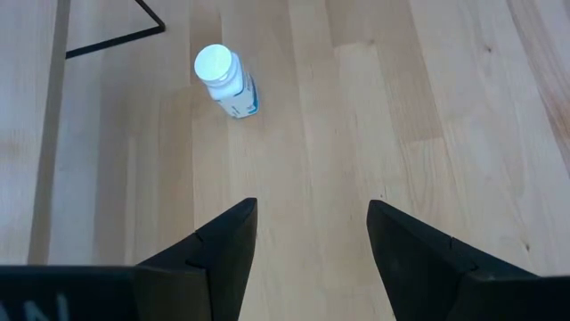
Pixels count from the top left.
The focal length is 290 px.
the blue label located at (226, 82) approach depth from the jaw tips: 19.0 cm
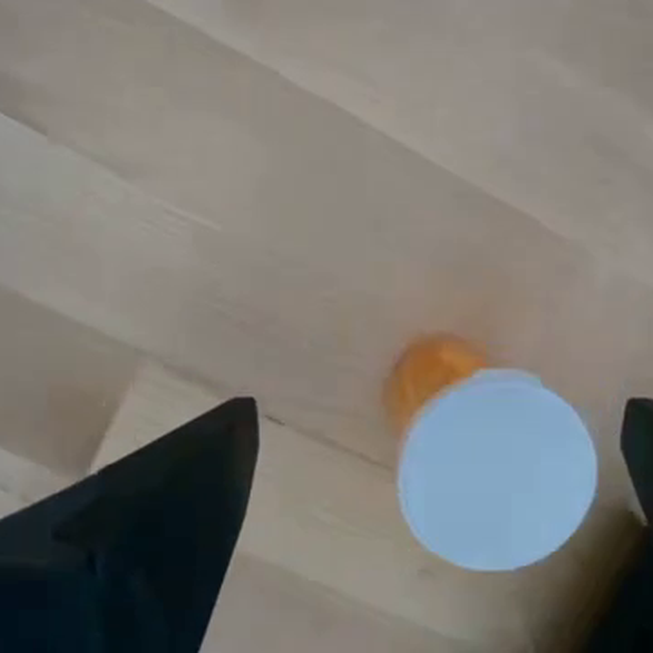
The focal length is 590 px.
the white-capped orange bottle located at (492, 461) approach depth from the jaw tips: 1.6 cm
